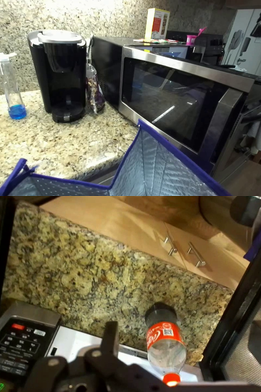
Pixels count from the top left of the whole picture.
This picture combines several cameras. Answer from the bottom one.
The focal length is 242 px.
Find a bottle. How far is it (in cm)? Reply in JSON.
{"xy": [165, 342], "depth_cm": 44.3}
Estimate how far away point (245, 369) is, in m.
0.484
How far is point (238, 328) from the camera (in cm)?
50.9
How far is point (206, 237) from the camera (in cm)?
132.7
